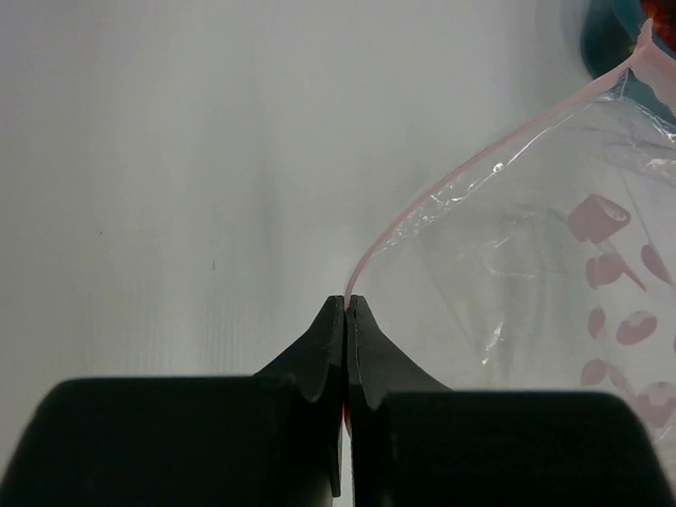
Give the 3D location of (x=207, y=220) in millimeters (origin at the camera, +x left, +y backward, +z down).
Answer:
(108, -329, -27)

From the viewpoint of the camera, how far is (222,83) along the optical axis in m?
0.350

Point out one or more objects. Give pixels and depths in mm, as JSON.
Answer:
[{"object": "zip-top bag", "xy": [507, 254], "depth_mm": 378}]

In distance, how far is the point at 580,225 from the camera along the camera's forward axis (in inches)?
15.64

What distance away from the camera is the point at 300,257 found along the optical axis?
13.50 inches

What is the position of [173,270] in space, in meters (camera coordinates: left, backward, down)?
(0.130, -0.316, 0.013)

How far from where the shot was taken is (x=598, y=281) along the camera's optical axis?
39.7 cm

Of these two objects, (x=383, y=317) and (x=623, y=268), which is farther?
(x=623, y=268)

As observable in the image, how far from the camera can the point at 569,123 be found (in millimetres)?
423

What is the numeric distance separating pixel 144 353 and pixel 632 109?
52.0 centimetres

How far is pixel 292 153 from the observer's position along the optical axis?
0.356 m

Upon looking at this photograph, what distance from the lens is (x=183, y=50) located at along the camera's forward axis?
0.346m

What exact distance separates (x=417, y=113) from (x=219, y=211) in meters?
0.208

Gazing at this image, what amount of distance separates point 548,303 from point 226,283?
29.1 cm

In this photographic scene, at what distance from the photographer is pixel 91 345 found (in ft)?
0.965

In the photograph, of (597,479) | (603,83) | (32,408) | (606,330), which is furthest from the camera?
(603,83)

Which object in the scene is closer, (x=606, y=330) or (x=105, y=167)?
(x=105, y=167)

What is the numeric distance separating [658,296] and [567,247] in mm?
110
